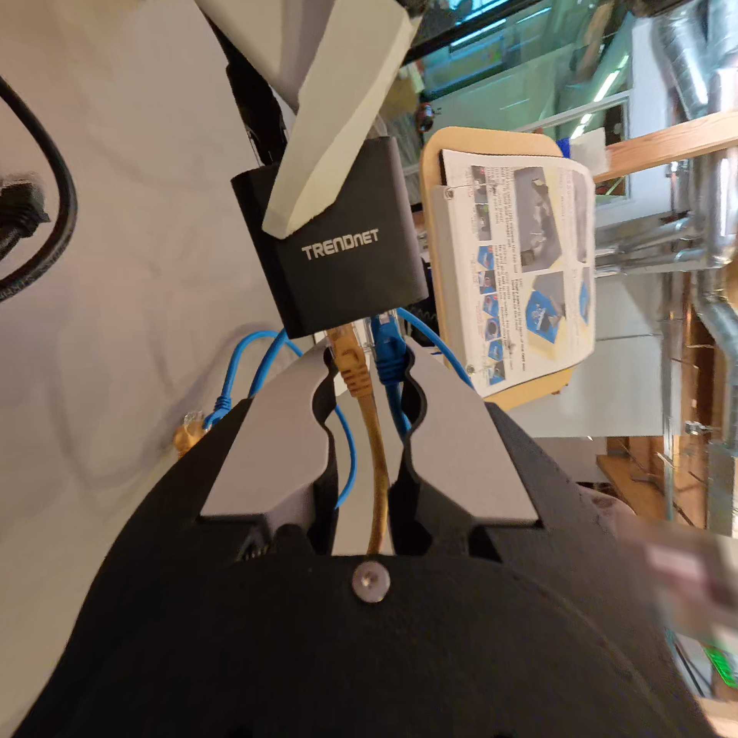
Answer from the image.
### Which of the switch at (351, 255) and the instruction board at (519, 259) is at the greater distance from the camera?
instruction board

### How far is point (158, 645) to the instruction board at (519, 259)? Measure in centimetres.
45.6

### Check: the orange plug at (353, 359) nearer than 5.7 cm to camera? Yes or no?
No.

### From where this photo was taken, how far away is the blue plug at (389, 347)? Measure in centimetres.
11.6

